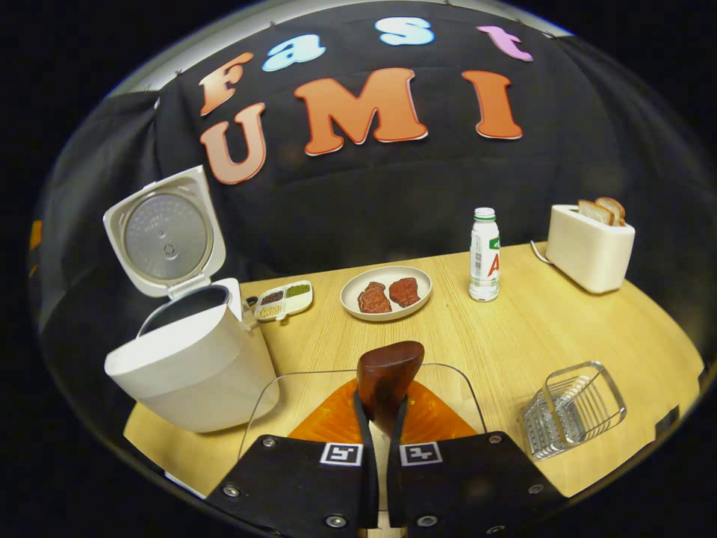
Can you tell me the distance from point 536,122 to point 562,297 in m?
0.660

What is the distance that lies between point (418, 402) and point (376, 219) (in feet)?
2.244

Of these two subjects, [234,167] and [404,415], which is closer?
[404,415]

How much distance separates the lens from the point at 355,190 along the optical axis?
27.48 inches

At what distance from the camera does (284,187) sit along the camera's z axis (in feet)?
2.346

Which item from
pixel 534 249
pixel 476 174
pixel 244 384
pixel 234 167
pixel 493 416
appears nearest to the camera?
pixel 493 416

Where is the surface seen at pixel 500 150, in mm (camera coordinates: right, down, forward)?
(433, -428, 560)

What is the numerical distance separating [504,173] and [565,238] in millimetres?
338

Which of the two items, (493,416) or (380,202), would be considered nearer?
(493,416)

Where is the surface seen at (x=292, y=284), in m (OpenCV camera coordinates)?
(-0.196, 0.051, 0.686)

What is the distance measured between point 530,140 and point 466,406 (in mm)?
851

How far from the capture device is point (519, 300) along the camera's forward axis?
1.302 feet

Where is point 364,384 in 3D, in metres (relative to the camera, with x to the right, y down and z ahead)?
(0.002, 0.059, 0.096)

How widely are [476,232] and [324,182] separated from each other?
0.496 metres

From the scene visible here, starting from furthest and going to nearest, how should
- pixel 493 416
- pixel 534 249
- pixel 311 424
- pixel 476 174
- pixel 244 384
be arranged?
pixel 476 174, pixel 534 249, pixel 244 384, pixel 493 416, pixel 311 424

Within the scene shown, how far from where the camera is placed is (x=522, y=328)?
32.7 centimetres

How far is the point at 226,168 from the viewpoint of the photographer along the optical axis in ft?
2.271

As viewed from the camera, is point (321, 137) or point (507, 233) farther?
point (507, 233)

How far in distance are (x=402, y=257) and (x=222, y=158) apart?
77.7 centimetres

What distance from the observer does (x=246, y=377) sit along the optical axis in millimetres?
247

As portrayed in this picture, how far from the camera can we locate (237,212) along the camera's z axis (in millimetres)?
776

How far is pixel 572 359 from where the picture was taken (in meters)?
0.220

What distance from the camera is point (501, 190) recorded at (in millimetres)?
627
